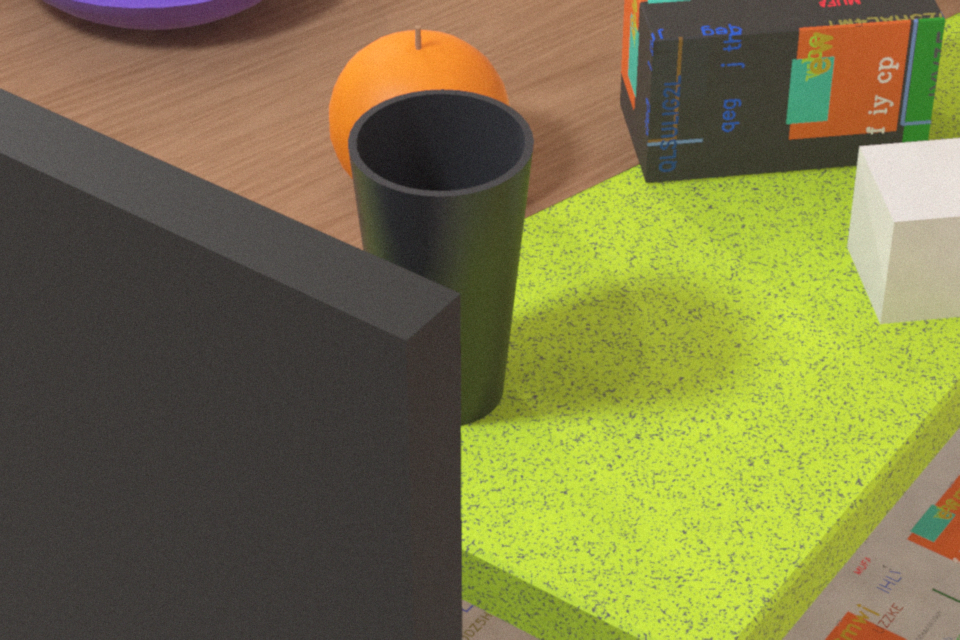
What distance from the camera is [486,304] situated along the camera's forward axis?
86.6 centimetres

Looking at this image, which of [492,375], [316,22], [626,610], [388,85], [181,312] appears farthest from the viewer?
[316,22]

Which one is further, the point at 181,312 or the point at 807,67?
the point at 807,67

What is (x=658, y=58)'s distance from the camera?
0.982 m

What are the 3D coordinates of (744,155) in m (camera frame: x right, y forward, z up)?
(0.112, 1.020, 0.070)

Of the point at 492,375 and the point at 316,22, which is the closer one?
the point at 492,375

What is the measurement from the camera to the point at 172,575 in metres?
0.632

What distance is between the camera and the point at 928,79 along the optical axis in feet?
3.307

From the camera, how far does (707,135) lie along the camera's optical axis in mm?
1010

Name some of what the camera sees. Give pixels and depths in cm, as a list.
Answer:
- box [774, 82]: 99.8 cm

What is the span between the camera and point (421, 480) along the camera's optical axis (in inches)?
21.76

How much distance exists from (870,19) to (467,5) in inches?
8.70

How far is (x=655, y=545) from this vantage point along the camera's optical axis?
855 mm

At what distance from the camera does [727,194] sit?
40.07 inches

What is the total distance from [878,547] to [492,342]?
136.2 cm

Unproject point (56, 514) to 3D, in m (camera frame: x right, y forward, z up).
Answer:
(-0.114, 0.651, -0.053)

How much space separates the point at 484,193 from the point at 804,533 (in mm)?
168
